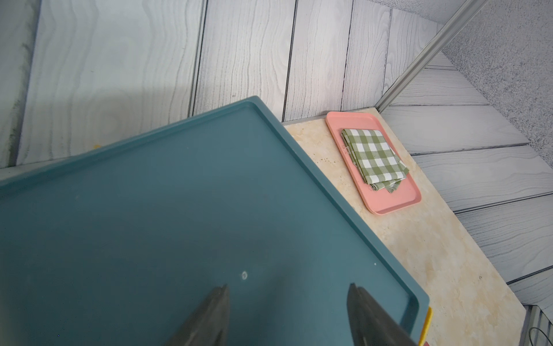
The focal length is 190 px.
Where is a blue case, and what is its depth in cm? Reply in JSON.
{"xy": [143, 222], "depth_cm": 10.2}
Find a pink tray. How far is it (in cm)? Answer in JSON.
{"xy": [383, 202], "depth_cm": 49.9}
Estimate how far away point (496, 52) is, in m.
0.49
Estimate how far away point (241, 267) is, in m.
0.10
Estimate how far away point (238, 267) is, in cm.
10.4
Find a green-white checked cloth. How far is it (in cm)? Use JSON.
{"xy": [383, 169], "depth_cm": 53.4}
